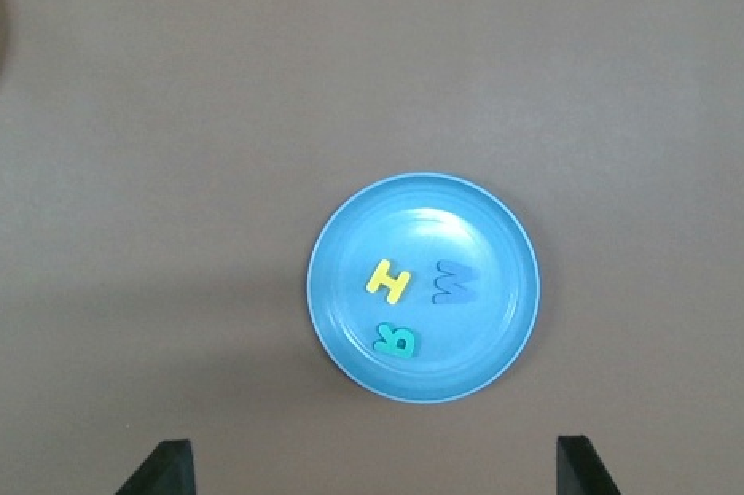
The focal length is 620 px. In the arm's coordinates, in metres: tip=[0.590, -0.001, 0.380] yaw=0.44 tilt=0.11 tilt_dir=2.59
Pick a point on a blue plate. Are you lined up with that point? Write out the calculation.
Blue plate: pixel (422, 271)
Spot straight below the gripper: (427, 279)
Offset right in the image ≈ -0.003 m
Offset up in the image ≈ 0.007 m
Image right, in the arm's axes = (cos(yaw), sin(yaw)) = (cos(0.44), sin(0.44)) = (0.905, 0.426)
Image up, in the arm's axes = (-sin(yaw), cos(yaw)) = (-0.426, 0.905)
Move = offset right · image right + offset up · image up = -0.003 · (0.905, 0.426) + 0.007 · (-0.426, 0.905) = (-0.006, 0.005) m
Target = tip + move = (0.590, -0.001) + (-0.006, 0.005) = (0.584, 0.004) m
Distance to move = √((-0.006)² + 0.005²) = 0.008 m
Lined up (within 0.02 m)? 0.008 < 0.02, so yes
